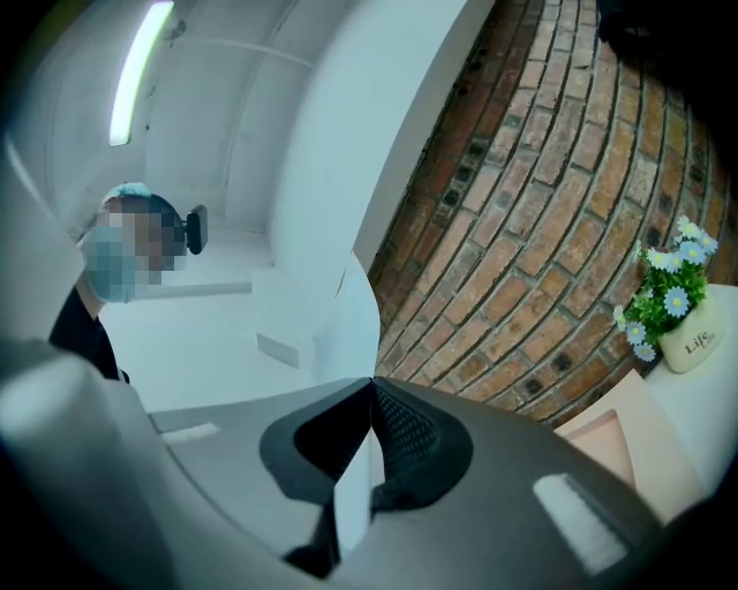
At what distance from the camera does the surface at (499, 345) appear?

about 12.6 inches

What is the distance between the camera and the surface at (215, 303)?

about 34.7 inches

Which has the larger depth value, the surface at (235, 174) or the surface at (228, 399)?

the surface at (235, 174)

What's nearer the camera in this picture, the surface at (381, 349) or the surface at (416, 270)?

the surface at (416, 270)

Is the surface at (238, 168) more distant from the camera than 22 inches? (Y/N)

Y

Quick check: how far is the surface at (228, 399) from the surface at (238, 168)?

about 71.0 inches

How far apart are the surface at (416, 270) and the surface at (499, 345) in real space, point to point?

about 11.1 inches

